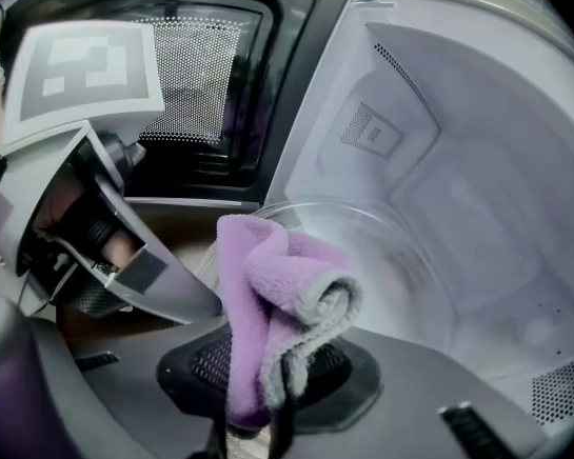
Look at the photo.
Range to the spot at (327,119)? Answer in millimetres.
The camera is 129 mm from the spot at (327,119).
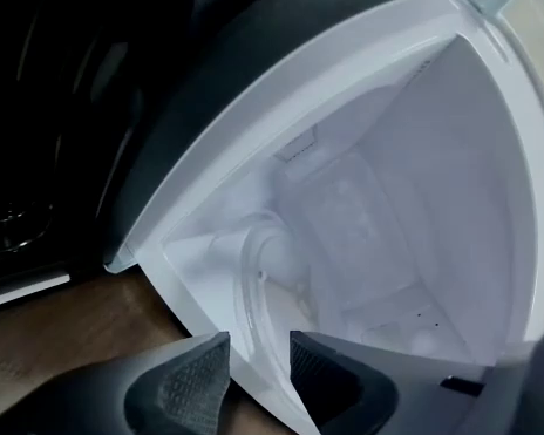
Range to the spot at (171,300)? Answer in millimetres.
The camera is 96 mm from the spot at (171,300).
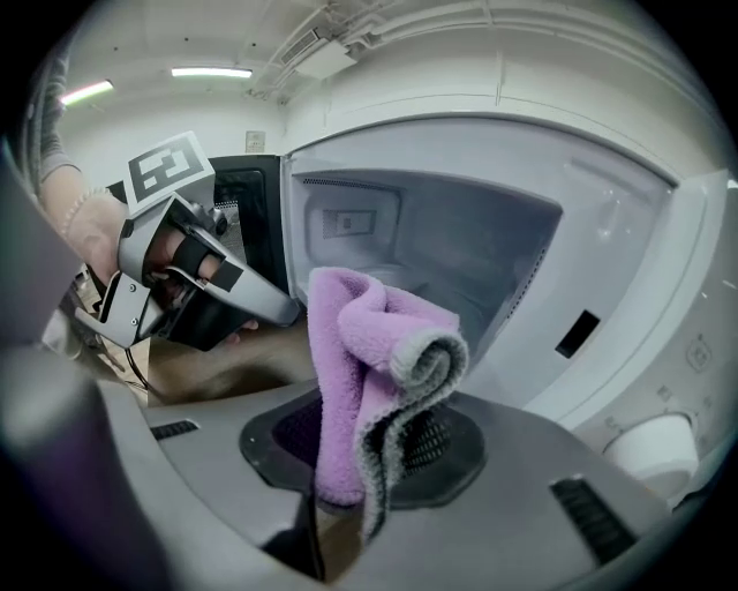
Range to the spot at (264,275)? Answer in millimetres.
The camera is 268 mm from the spot at (264,275).
